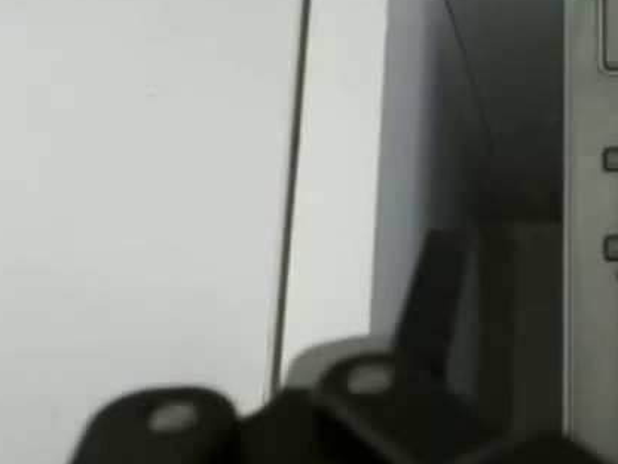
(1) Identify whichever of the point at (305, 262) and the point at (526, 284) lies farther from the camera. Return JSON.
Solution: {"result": "point at (526, 284)"}
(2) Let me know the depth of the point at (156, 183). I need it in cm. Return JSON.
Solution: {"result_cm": 26.1}
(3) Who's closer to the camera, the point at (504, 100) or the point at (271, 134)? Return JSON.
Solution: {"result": "point at (271, 134)"}
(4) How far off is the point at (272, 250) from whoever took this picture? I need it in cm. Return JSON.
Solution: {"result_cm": 25.0}
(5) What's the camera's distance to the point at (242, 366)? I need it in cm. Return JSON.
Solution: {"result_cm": 24.5}
